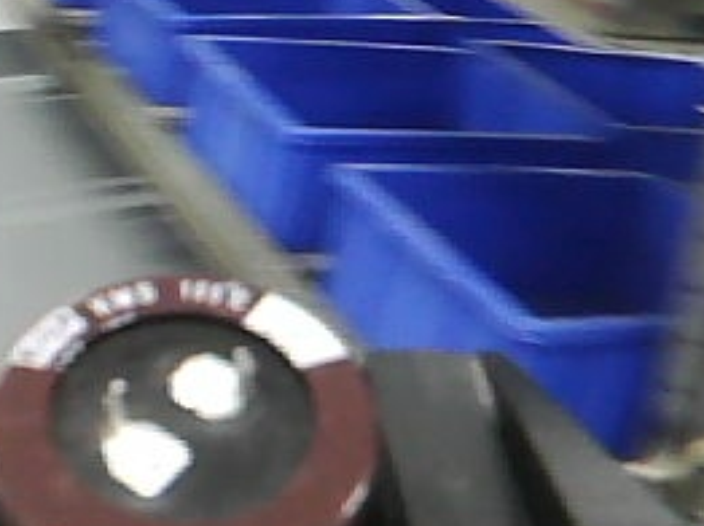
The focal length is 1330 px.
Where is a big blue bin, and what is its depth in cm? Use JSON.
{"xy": [256, 124], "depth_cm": 162.1}
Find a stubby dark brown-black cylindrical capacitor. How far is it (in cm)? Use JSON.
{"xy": [178, 425], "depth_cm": 10.5}
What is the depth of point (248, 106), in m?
1.638
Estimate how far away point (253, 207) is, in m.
1.645
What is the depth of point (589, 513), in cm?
9.1
